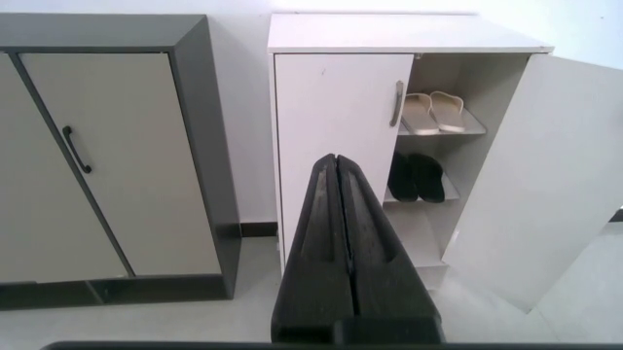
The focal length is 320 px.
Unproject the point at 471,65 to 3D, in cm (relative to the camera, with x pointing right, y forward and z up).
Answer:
(41.2, 80.5, 28.5)

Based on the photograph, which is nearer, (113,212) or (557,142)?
(557,142)

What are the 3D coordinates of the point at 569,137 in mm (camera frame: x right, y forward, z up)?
(497, 603, 78)

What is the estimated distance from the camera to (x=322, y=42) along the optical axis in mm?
571

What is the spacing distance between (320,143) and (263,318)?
2.041 ft

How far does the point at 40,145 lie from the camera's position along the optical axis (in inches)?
25.10

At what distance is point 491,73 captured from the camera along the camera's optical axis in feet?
2.355

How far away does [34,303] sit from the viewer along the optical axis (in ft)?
3.260

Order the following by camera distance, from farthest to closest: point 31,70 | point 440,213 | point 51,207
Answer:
point 440,213, point 51,207, point 31,70

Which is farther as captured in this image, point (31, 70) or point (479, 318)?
point (479, 318)

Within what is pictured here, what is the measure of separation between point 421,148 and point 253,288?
0.710m

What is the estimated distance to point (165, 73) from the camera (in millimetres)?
560

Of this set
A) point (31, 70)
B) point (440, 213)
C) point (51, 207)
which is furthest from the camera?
point (440, 213)

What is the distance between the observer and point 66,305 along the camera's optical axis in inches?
39.58

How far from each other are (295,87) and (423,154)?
594 millimetres

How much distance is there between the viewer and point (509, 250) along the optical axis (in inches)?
31.50

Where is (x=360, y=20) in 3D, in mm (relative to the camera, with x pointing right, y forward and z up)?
(120, 730, 359)

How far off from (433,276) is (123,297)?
3.248 ft

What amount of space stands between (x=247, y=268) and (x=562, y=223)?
2.937 feet

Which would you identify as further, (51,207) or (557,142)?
(51,207)

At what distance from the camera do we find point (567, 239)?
692 millimetres

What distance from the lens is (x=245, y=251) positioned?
45.68 inches

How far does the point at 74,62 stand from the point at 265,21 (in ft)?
1.371
